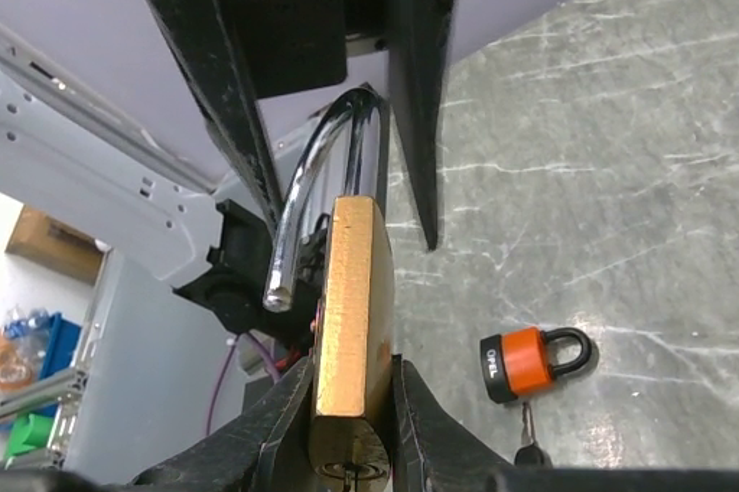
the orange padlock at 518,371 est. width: 41 mm
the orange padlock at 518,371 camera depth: 377 mm
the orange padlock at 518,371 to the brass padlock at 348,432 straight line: 288 mm
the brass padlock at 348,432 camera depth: 108 mm
